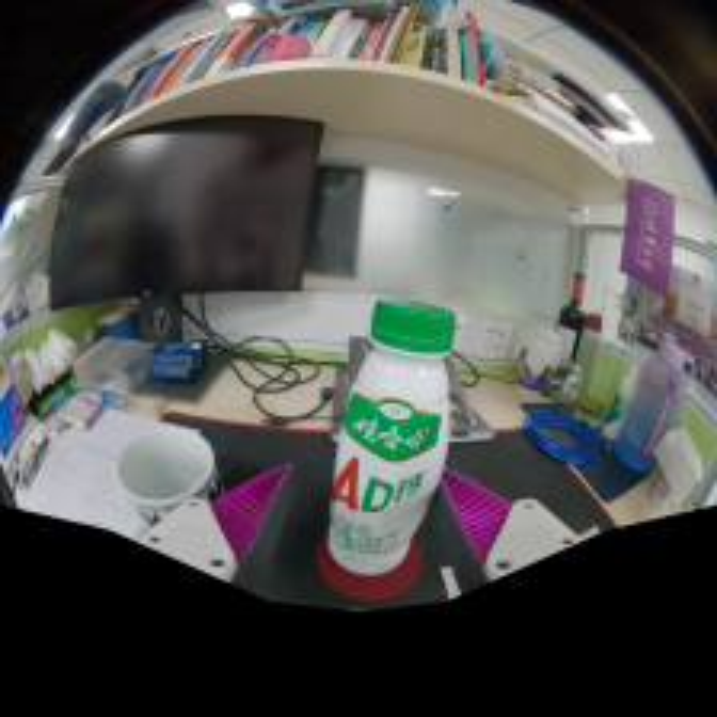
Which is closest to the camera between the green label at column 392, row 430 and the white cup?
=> The green label.
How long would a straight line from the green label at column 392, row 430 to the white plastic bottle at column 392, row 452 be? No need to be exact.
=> Around 1 centimetre.
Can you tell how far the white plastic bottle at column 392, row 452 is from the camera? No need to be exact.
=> Around 11 centimetres.
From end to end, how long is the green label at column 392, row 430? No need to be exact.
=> Around 4 centimetres.
